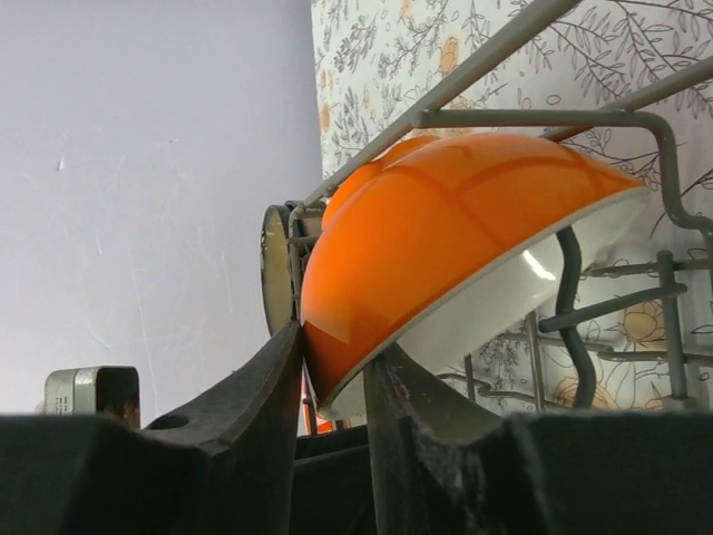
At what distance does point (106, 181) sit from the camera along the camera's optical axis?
1.695ft

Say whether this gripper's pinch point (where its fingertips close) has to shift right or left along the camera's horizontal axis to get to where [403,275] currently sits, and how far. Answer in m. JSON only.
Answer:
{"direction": "right", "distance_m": 0.018}

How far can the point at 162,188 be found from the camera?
53.6 centimetres

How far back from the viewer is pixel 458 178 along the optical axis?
0.112m

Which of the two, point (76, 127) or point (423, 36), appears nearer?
point (423, 36)

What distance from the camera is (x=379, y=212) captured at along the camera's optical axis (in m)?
0.118

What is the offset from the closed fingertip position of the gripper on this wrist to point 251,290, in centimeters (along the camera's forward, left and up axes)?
(43.5, 12.2, -0.8)

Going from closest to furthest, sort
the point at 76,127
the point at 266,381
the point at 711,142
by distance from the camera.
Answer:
the point at 266,381, the point at 711,142, the point at 76,127

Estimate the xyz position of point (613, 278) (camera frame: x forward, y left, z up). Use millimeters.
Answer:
(178, -93, -4)

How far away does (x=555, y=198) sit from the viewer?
0.333ft

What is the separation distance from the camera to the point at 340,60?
0.440 metres

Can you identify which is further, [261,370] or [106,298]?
[106,298]

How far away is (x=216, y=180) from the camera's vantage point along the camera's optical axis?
555 millimetres

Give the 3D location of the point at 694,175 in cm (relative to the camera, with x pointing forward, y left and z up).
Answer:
(14.7, -10.1, 2.7)

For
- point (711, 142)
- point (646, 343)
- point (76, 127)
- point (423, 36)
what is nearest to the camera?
point (711, 142)

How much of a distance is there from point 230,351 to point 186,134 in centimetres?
26.1

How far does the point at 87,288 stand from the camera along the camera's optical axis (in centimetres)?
52.2

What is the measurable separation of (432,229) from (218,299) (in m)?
0.501

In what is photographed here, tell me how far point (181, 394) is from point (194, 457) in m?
0.577

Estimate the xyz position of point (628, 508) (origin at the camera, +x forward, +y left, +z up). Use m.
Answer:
(0.030, -0.017, -0.015)

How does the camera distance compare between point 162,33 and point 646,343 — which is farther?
point 162,33

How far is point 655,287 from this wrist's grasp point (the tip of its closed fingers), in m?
0.108

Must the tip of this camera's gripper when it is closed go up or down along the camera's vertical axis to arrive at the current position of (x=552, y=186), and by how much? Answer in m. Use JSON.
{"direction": "up", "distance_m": 0.037}

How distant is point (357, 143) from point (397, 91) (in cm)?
9.0

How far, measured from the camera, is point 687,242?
0.494ft

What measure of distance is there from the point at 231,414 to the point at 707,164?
0.149m

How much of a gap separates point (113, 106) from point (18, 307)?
0.240 m
